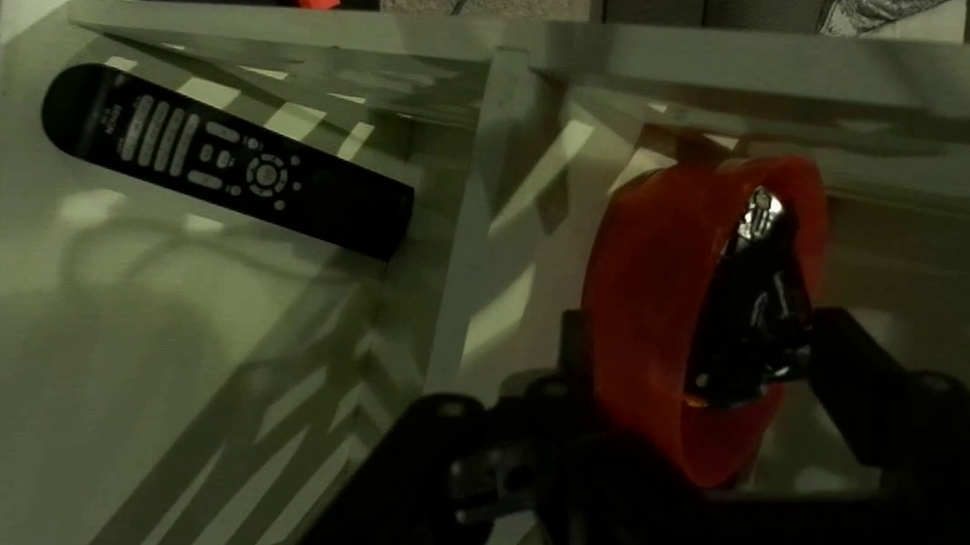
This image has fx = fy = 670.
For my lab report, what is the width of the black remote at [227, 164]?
Approximately 54 mm.
